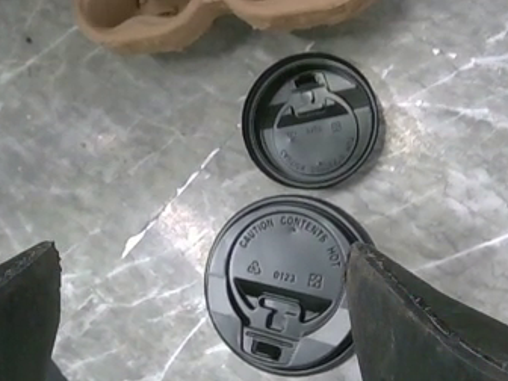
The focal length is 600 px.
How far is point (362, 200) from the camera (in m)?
0.395
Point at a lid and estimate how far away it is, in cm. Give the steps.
Pixel: (278, 256)
Opposite edges: (270, 371), (296, 196)
Apparent span = sqrt((296 - 270)**2 + (371 - 196)**2) = 177 px
Physical span ~ 8.4 cm
Distance from the camera = focal length * physical span / apparent span = 600 * 8.4 / 177 = 28.5 cm
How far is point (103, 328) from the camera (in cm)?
45.6
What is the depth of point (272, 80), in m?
0.411
